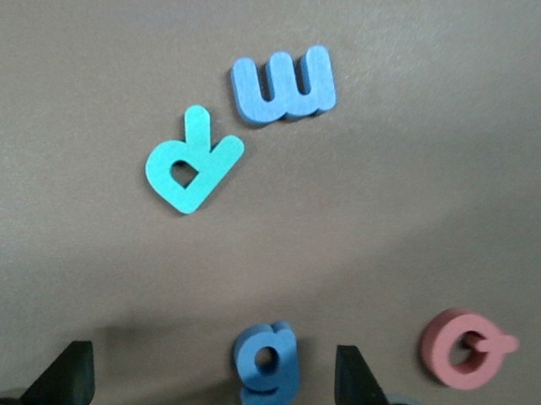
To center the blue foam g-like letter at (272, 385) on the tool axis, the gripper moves 0.02 m to the right and 0.01 m down.
